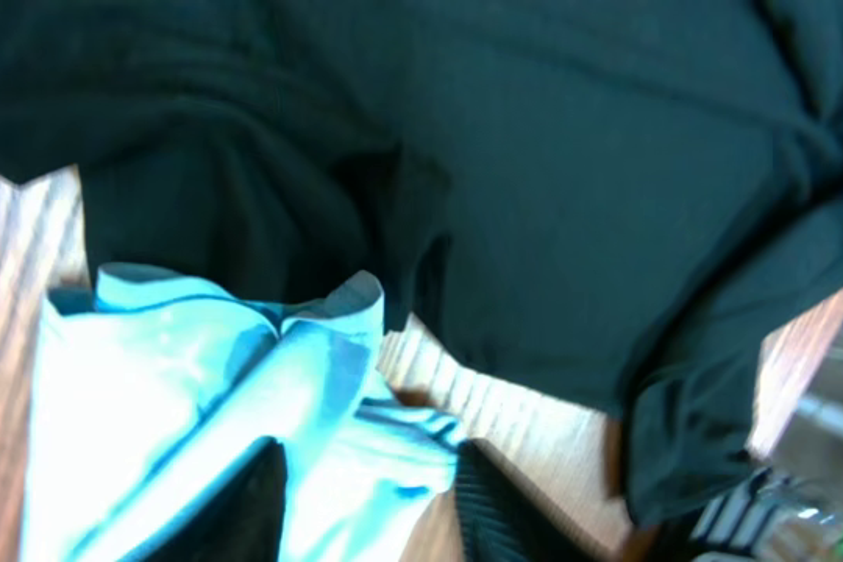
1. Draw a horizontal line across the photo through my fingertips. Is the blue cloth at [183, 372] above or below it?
Above
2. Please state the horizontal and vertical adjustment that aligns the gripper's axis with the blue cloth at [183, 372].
Left by 2.9 inches, down by 1.7 inches
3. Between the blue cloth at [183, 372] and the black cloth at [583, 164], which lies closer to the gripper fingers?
The blue cloth
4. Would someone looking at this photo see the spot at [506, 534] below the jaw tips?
Yes
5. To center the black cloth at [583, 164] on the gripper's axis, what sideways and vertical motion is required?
Right by 3.8 inches, up by 0.9 inches
